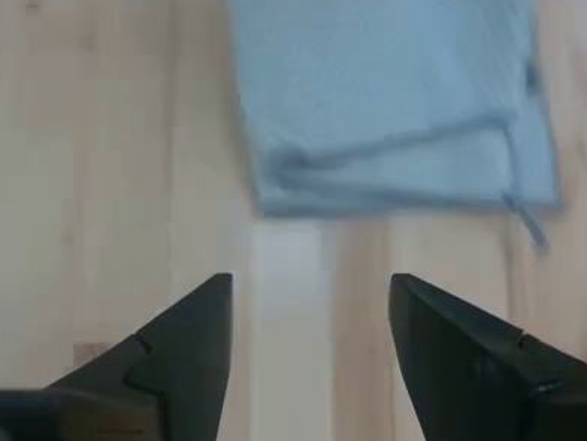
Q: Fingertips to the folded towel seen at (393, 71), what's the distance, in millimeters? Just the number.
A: 225
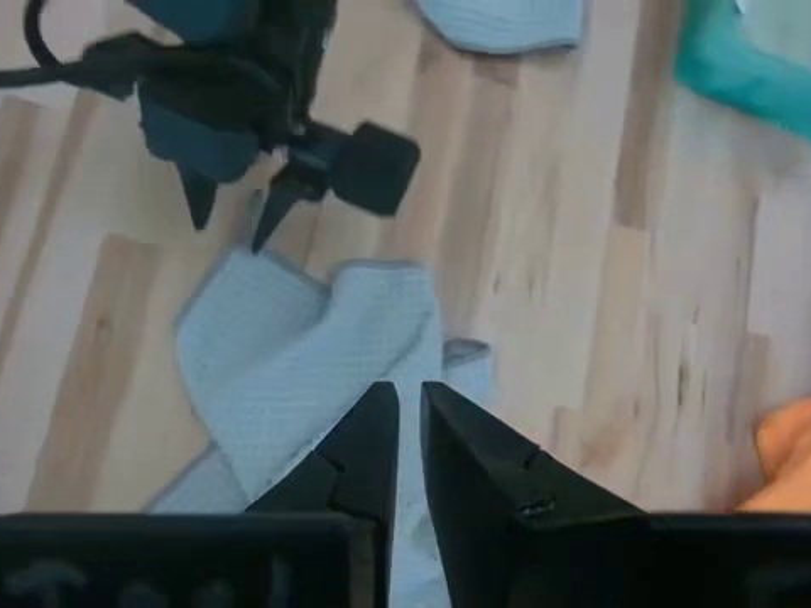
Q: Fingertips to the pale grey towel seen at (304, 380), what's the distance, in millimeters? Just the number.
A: 266
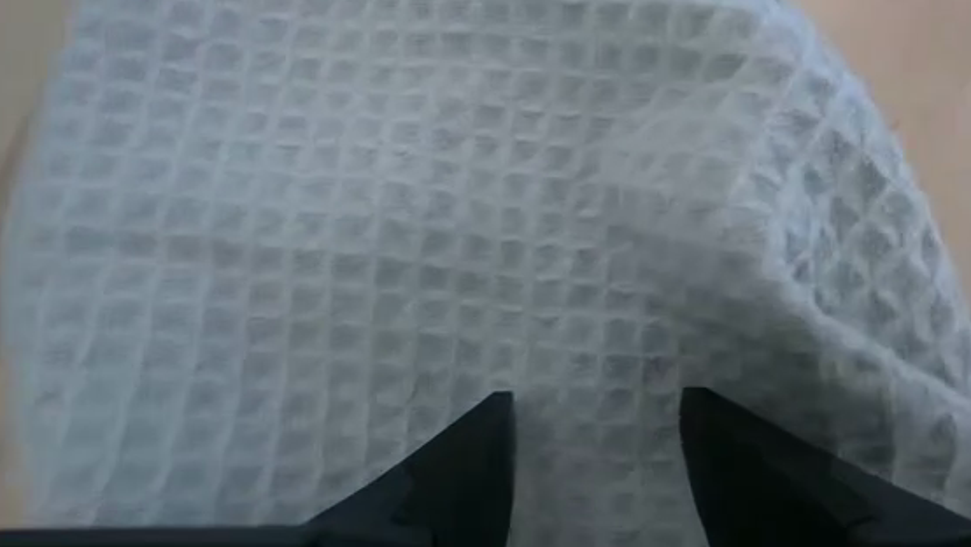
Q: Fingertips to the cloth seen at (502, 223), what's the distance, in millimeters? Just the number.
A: 42
